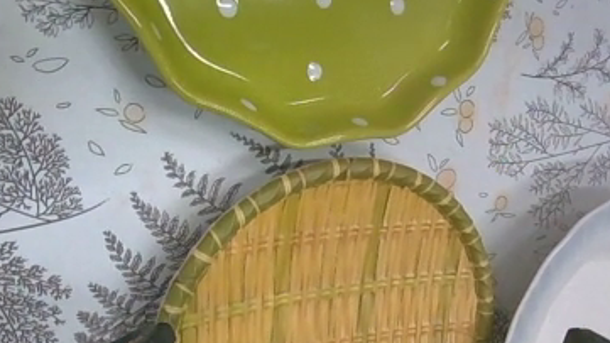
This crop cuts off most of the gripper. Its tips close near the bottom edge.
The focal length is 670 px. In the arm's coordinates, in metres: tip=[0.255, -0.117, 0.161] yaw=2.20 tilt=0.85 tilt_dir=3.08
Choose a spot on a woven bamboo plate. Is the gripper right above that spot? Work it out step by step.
Woven bamboo plate: at (328, 311)
Where the gripper would land: (162, 228)
Offset right in the image ~ 0.071 m
Offset up in the image ~ -0.047 m
Image right, in the arm's axes = (cos(yaw), sin(yaw)) = (cos(2.20), sin(2.20)) = (-0.589, 0.808)
Image up, in the arm's axes = (-sin(yaw), cos(yaw)) = (-0.808, -0.589)
Move = offset right * image right + offset up * image up = 0.071 * (-0.589, 0.808) + (-0.047) * (-0.808, -0.589) = (-0.004, 0.085) m
Target = tip + move = (0.255, -0.117) + (-0.004, 0.085) = (0.251, -0.032) m
Distance to move = sqrt((-0.004)**2 + 0.085**2) = 0.085 m
Lined up (within 0.02 m)? 0.085 >= 0.02, so no
